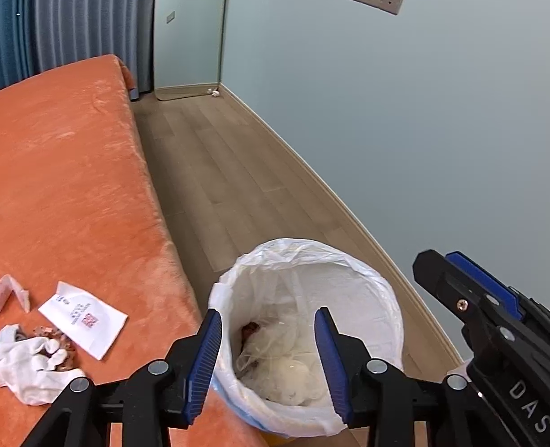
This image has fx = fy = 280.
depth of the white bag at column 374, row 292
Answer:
Approximately 373 mm.
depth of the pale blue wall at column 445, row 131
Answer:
Approximately 702 mm.
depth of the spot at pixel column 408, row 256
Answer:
Approximately 953 mm.
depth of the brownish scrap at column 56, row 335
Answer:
Approximately 233 mm.
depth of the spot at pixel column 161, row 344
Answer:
Approximately 282 mm.
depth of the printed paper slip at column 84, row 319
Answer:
Approximately 260 mm.
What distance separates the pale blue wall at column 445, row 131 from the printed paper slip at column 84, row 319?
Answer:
About 965 mm, straight-line.
